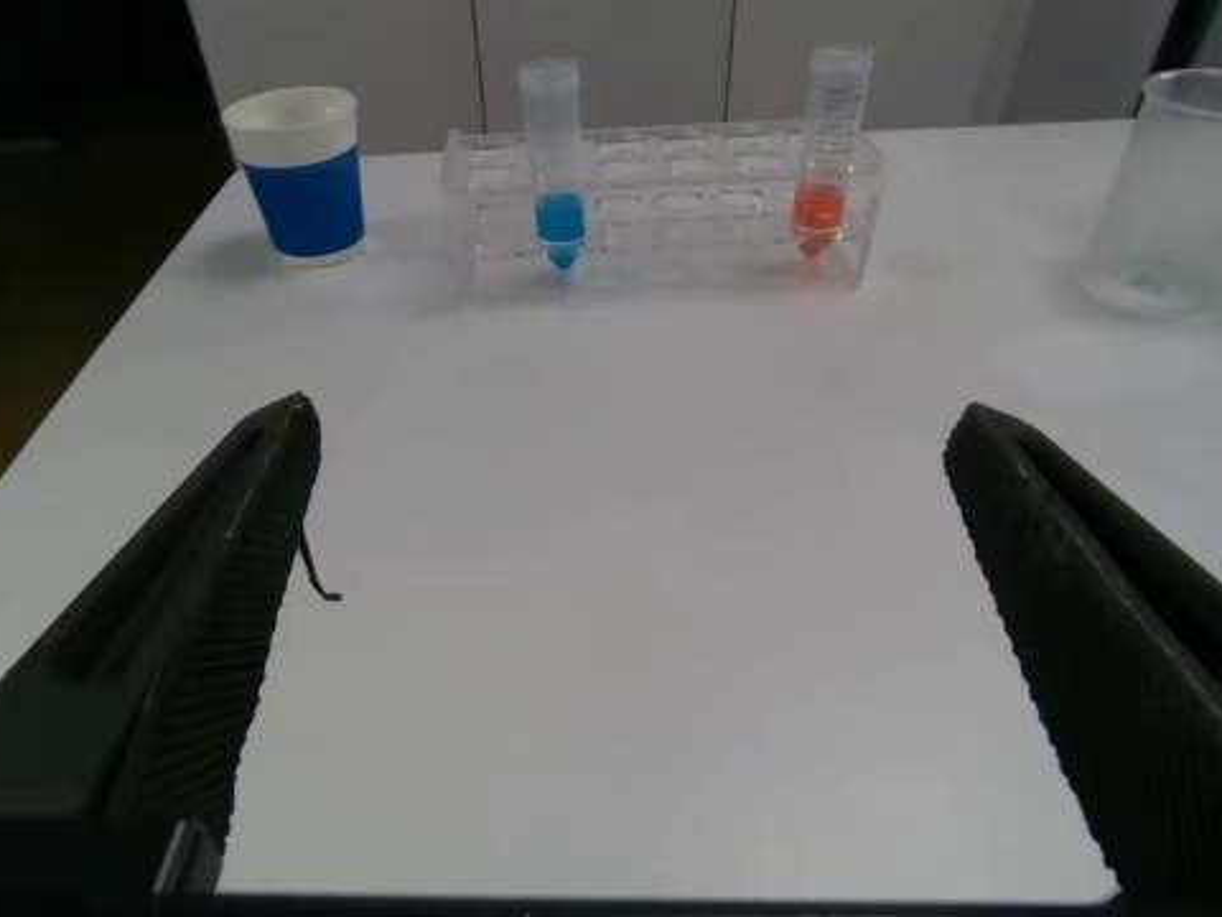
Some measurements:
camera depth of the blue paper cup at (291, 126)	0.455 m.
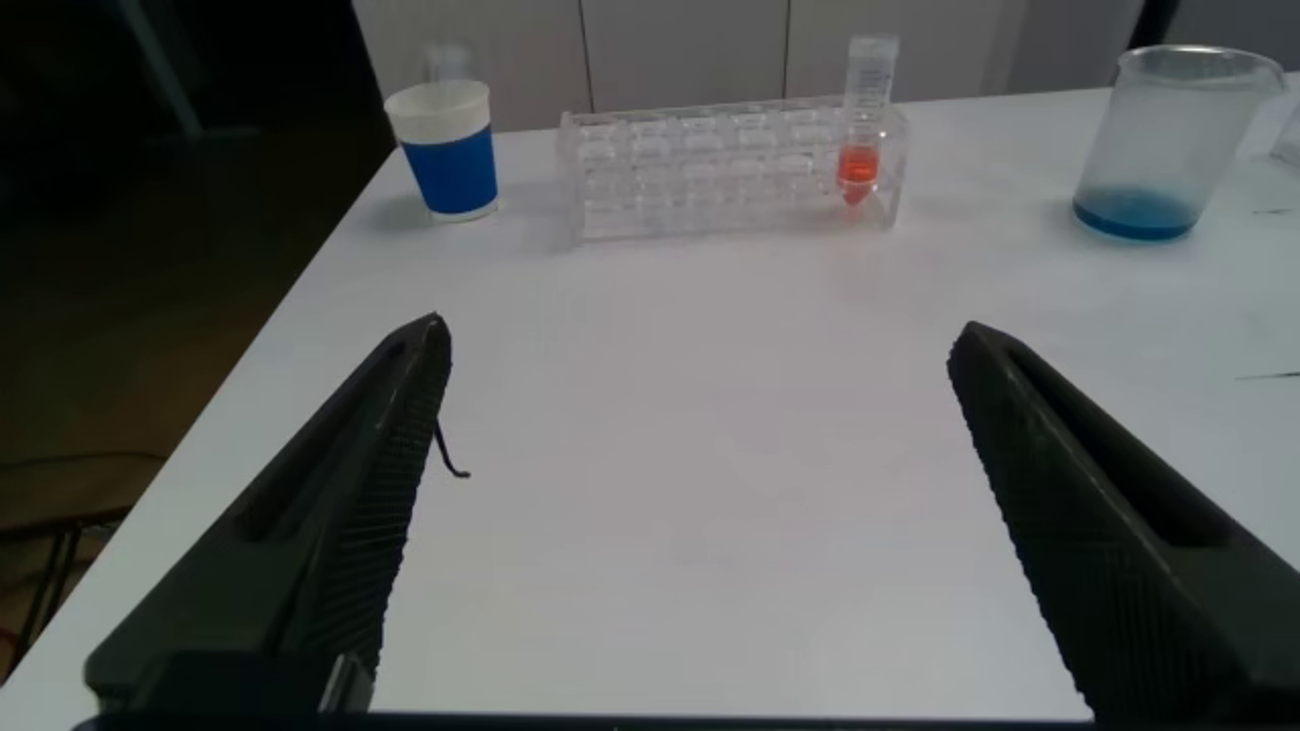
camera depth of the blue paper cup at (439, 114)	0.467 m.
